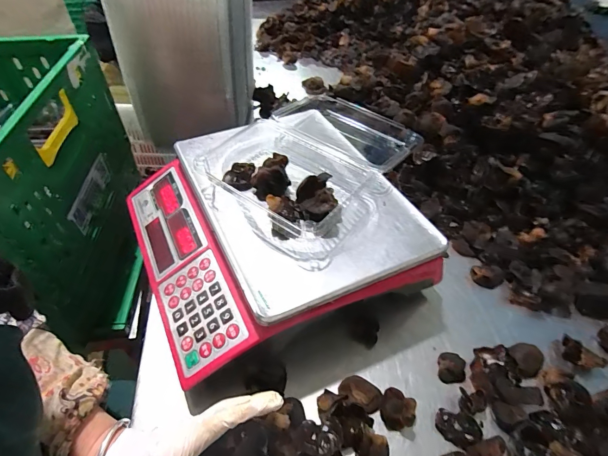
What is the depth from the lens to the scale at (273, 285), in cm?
42.5
